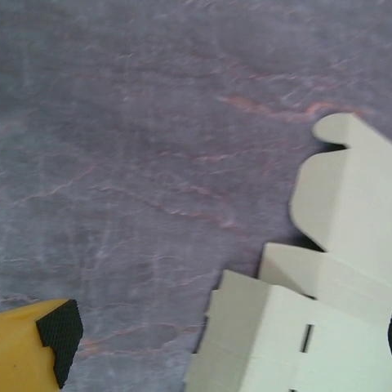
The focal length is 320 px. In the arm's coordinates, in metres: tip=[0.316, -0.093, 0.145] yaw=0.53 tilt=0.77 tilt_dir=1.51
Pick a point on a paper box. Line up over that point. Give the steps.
Paper box: at (358, 212)
Going straight down, the gripper lands at: (140, 280)
Error right in the picture ≈ 0.184 m
Error up in the picture ≈ 0.051 m
Picture right, in the arm's axes = (cos(yaw), sin(yaw)) = (cos(0.53), sin(0.53)) = (0.863, 0.506)
Picture up, in the arm's axes = (-sin(yaw), cos(yaw)) = (-0.506, 0.863)
Move = error right × picture right + error up × picture up = 0.184 × (0.863, 0.506) + 0.051 × (-0.506, 0.863) = (0.133, 0.137) m
New position = tip + move = (0.316, -0.093) + (0.133, 0.137) = (0.449, 0.044) m
Distance to move = √(0.133² + 0.137²) = 0.191 m
Already lined up (within 0.02 m)? 0.191 ≥ 0.02, so no
